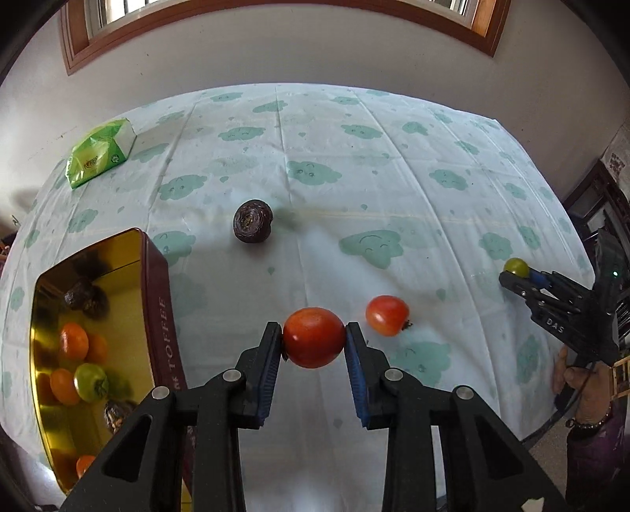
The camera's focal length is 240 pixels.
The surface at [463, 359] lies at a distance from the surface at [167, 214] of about 34.3 cm.
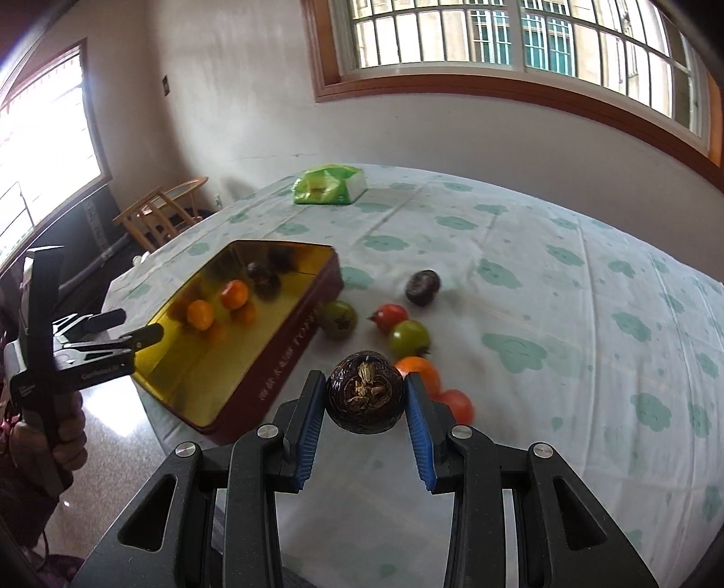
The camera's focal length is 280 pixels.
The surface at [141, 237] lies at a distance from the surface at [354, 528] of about 142.1 cm.
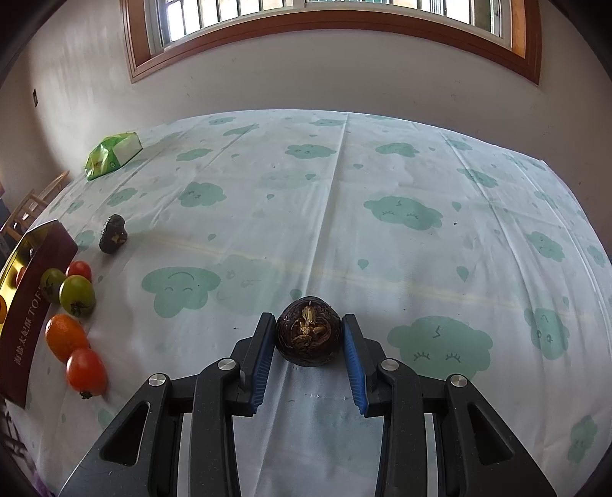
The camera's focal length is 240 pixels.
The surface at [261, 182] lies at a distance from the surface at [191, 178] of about 10.2 cm.
